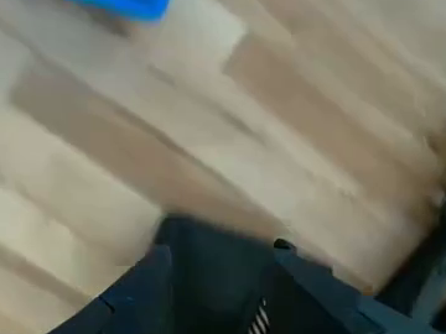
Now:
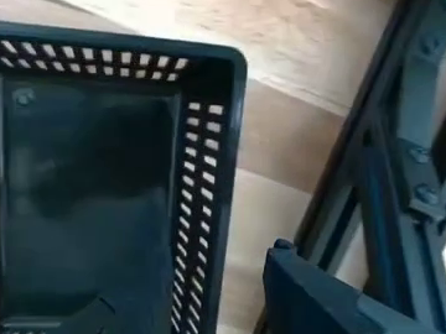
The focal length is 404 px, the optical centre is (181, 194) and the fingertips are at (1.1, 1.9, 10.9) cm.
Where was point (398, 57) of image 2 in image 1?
[421, 276]
